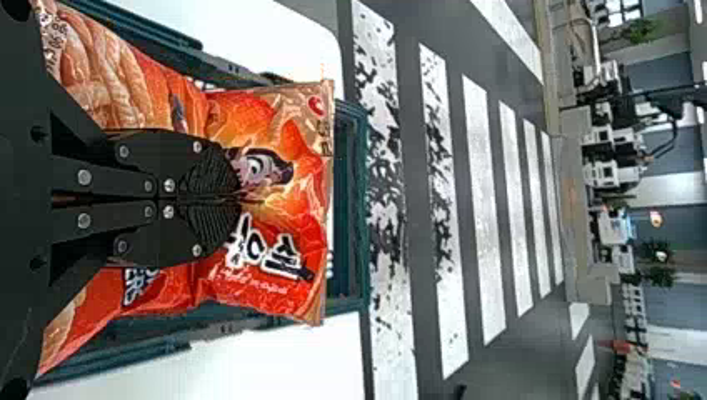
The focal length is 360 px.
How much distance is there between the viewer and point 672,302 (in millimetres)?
10825

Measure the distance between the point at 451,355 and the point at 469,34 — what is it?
2724 millimetres

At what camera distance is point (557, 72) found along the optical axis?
5.937m

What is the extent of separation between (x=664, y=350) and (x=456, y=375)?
12.720 m

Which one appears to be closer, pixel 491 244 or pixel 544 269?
pixel 491 244

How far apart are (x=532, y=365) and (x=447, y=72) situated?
3211 mm

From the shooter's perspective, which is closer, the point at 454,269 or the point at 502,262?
the point at 454,269

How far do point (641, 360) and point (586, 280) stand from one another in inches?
253.92

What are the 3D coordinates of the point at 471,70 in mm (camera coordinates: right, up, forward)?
(1045, 1138, 3209)

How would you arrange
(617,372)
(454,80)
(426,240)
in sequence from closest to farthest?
(426,240)
(454,80)
(617,372)

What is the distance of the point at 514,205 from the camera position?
3.825 m

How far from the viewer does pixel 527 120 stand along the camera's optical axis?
4622 millimetres

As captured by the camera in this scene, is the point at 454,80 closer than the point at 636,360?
Yes

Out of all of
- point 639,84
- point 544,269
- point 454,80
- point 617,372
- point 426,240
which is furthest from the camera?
point 639,84

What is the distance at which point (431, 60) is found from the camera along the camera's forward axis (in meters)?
2.614

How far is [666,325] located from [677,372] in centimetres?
127.9

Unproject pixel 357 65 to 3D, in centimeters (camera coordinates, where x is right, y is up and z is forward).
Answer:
(2.1, 70.7, 192.2)

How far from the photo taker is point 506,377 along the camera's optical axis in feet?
10.461

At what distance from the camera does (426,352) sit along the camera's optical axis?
2.185 metres

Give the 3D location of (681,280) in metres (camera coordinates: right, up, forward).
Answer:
(9.735, -2.459, 10.659)

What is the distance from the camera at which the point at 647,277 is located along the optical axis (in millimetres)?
11134

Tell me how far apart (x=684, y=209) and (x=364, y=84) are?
12984mm

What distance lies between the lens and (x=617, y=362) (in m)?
9.485
